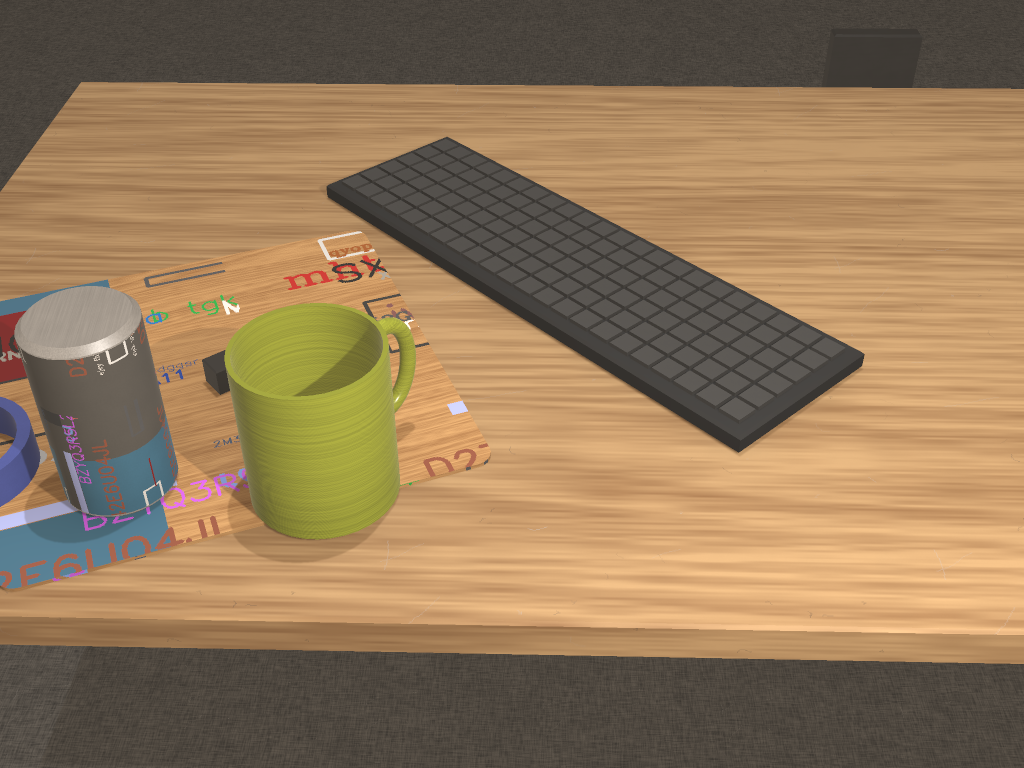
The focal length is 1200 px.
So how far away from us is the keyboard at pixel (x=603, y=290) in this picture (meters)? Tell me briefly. Approximately 0.855 m.
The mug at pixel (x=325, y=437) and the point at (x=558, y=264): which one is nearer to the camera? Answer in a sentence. The mug at pixel (x=325, y=437) is the nearer one.
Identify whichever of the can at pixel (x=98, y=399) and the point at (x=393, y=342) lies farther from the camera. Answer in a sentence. The point at (x=393, y=342) is farther.
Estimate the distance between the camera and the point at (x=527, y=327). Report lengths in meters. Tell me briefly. Roughly 0.849 m from the viewpoint.
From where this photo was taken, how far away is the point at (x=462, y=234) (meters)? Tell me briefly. Maybe 0.918 m.
